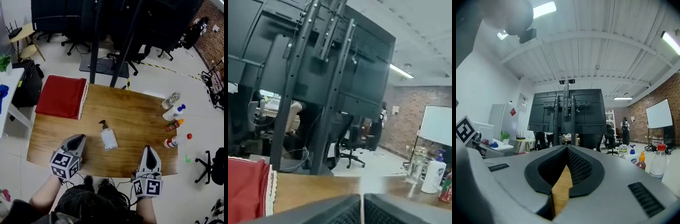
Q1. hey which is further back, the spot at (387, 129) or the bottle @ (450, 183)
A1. The spot at (387, 129).

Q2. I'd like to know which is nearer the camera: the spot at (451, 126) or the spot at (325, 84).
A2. The spot at (325, 84).

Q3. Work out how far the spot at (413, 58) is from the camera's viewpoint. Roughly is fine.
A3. Approx. 3.9 m.

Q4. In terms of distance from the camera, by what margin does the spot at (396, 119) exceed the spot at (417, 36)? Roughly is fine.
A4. Approx. 2.4 m.

